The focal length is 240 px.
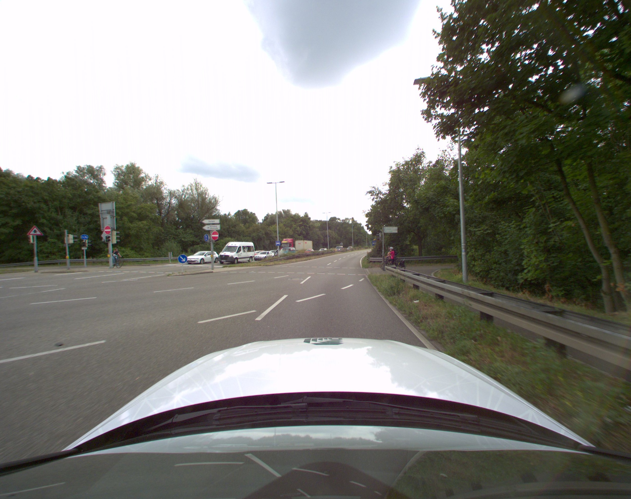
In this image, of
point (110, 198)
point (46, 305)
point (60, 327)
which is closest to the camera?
point (60, 327)

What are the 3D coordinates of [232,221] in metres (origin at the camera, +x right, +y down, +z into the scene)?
(-20.87, -6.25, 56.28)

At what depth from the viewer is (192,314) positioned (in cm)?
558

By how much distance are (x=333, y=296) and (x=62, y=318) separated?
22.5ft

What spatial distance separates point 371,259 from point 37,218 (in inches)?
1657

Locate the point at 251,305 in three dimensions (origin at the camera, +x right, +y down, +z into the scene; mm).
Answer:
(-1896, 1568, 6531)

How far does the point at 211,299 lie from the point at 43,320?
11.4ft

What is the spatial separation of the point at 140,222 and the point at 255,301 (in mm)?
37139

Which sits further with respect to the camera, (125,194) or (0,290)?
(125,194)

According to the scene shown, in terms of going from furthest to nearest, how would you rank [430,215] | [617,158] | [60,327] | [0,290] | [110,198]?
[110,198], [430,215], [0,290], [617,158], [60,327]

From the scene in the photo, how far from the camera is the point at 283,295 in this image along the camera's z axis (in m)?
8.20

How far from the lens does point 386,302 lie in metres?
7.10

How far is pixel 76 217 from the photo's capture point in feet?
102

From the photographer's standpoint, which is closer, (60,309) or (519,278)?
(60,309)

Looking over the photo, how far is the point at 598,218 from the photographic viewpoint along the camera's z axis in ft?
18.6

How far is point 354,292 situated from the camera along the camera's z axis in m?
8.91

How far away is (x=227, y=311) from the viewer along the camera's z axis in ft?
19.3

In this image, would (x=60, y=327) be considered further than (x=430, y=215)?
No

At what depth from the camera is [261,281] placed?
11918mm

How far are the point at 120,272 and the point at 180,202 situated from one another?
36363mm

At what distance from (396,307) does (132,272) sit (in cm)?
1957

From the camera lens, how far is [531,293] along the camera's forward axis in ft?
27.3

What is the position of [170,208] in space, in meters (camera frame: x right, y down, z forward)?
(-30.41, -7.84, 48.05)
